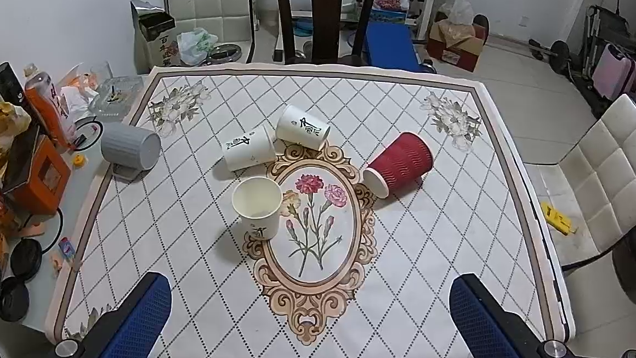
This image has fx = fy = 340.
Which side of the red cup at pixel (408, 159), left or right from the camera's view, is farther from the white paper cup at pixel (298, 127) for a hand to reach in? right
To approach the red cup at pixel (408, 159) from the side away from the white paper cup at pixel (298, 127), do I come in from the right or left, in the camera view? right
